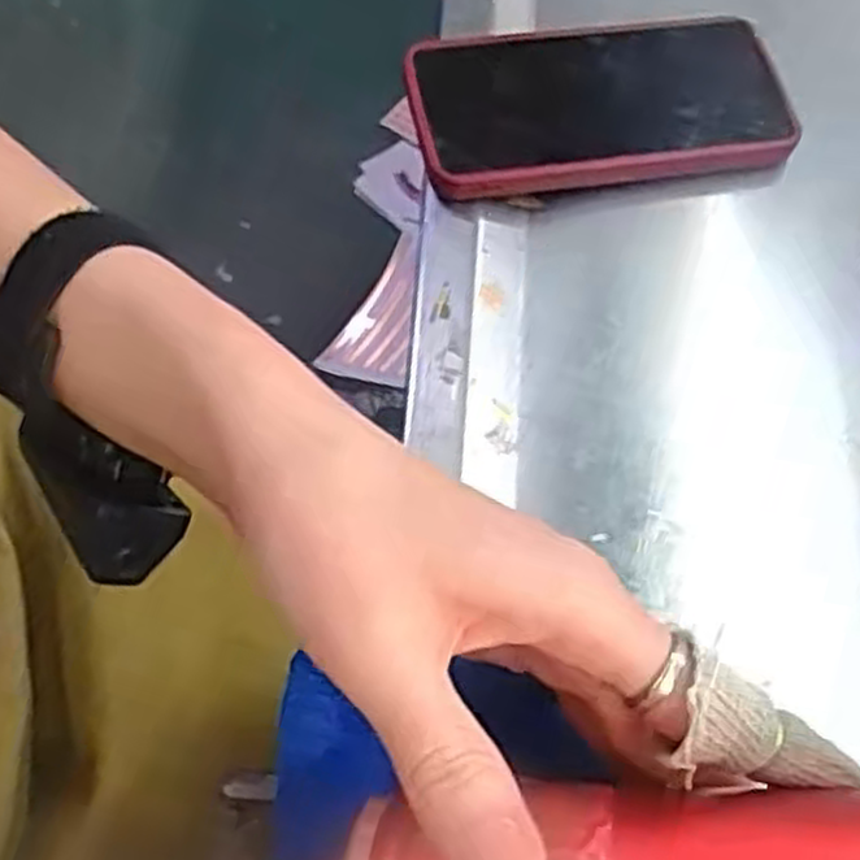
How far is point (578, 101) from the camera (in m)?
0.43
